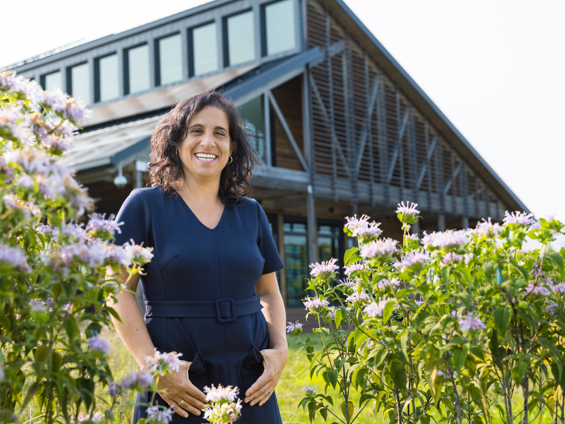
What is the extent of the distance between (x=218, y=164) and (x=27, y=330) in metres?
1.03

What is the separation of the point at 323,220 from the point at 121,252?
1474 cm

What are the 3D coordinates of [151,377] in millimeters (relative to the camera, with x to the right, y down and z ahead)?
(-278, 356, 1217)

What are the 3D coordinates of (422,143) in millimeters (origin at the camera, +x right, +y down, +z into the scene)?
(4229, -2088, 16758)

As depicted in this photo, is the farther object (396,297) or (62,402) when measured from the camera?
(396,297)

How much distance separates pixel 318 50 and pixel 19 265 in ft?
41.1

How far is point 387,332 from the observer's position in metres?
1.73

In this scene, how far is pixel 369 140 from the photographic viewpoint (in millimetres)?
14935

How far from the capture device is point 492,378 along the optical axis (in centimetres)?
177

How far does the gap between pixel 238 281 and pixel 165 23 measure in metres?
14.6

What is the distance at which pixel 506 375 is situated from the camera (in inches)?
64.6

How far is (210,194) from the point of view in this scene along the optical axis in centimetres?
224

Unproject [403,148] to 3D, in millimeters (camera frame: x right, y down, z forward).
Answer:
(3533, -1841, 16129)

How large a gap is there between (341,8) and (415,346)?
1321cm

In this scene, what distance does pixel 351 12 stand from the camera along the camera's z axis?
45.3 feet

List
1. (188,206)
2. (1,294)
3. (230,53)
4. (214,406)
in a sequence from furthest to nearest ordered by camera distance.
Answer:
(230,53), (188,206), (214,406), (1,294)

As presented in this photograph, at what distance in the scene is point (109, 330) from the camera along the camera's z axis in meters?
6.04

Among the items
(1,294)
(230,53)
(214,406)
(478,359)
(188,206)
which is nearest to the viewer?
(1,294)

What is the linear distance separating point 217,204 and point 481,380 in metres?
1.18

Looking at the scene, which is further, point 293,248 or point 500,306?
point 293,248

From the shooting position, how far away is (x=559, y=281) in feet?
5.70

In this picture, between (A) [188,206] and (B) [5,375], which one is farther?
(A) [188,206]

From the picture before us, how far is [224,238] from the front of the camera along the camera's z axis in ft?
6.96
